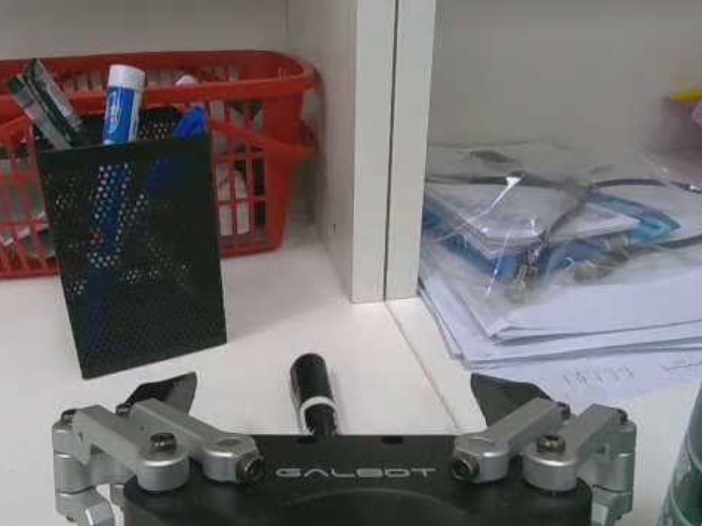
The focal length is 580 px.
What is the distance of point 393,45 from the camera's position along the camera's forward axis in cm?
27.3

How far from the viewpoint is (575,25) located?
54.0 centimetres

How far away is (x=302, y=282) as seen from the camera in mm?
358

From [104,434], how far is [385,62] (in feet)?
0.692

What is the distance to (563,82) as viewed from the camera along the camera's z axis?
56.3 centimetres

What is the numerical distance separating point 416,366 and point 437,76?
0.337 meters

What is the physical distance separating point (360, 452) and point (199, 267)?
0.156m

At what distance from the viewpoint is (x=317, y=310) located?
0.327 metres

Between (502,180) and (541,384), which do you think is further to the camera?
(502,180)

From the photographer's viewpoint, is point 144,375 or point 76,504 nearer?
point 76,504

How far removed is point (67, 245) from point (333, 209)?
169 mm

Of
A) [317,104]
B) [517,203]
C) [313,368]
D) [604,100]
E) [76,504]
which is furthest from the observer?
[604,100]

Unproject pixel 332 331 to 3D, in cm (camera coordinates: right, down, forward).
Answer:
(-1.0, 3.6, 30.8)

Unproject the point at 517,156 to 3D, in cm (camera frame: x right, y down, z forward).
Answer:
(14.6, -9.4, 51.9)

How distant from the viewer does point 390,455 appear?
0.132 m

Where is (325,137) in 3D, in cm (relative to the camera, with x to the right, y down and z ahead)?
(-1.7, -8.0, 36.6)

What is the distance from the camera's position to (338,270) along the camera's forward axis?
0.363 metres

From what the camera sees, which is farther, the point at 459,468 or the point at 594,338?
the point at 594,338

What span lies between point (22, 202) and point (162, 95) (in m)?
0.105

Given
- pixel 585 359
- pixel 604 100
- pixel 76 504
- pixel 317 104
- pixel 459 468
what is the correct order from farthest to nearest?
pixel 604 100 → pixel 317 104 → pixel 585 359 → pixel 76 504 → pixel 459 468

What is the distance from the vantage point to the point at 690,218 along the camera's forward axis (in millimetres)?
398

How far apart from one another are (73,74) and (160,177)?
269 mm

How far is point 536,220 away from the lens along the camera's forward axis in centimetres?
33.0
